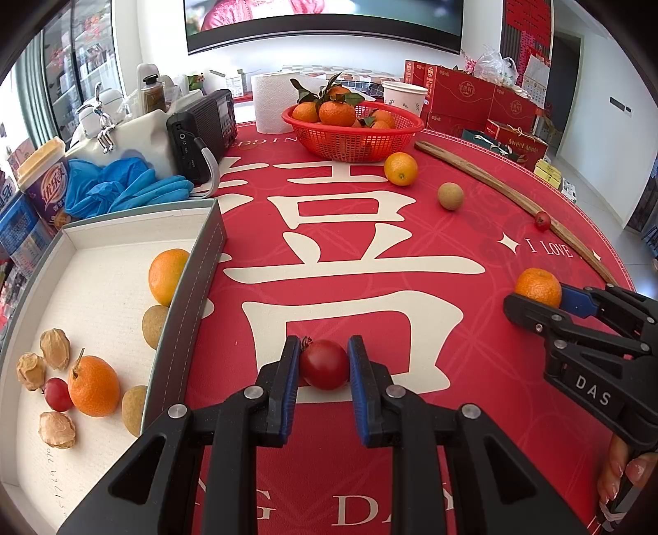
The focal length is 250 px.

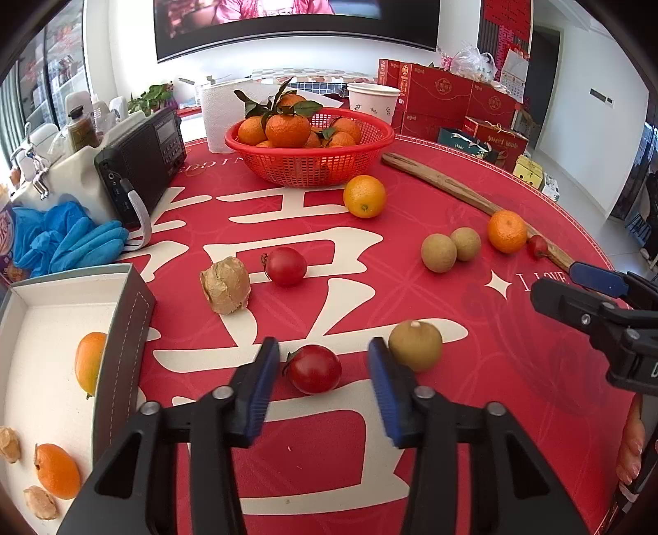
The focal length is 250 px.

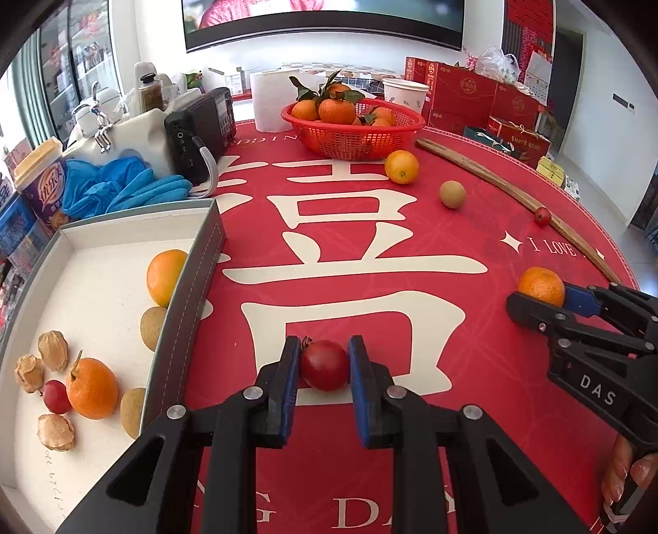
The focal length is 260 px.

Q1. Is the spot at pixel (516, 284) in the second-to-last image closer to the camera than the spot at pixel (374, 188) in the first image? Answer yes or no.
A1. Yes

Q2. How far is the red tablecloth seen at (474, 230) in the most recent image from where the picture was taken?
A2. 192 millimeters

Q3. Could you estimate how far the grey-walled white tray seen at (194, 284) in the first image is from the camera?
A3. 127 millimeters

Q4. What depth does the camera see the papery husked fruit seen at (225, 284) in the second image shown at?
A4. 124 millimeters

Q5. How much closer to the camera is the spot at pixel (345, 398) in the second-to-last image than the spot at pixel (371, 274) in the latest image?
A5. 47 millimeters

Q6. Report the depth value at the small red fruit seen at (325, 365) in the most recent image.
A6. 102 millimeters

